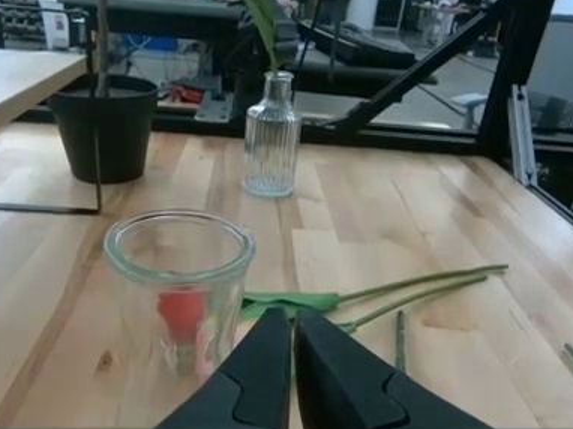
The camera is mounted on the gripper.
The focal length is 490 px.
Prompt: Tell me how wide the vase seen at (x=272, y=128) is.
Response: The real width of the vase seen at (x=272, y=128) is roughly 0.055 m.

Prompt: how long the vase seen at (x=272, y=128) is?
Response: Along its longest axis, the vase seen at (x=272, y=128) measures 0.130 m.

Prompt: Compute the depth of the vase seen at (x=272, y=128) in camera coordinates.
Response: From where the picture was taken, the vase seen at (x=272, y=128) is about 0.494 m away.

